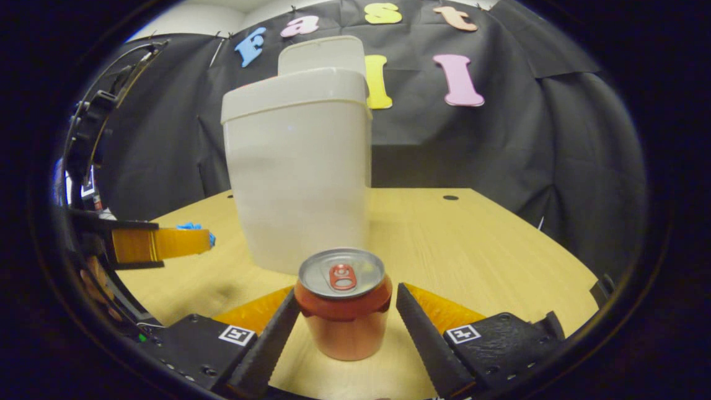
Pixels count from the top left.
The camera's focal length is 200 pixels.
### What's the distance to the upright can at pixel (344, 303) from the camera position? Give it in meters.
0.104m

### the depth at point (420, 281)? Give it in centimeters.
23.6cm

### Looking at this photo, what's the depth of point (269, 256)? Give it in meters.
0.256m

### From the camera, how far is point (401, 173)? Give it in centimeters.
72.2cm

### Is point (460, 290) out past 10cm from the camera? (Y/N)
Y

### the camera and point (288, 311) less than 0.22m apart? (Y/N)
Y

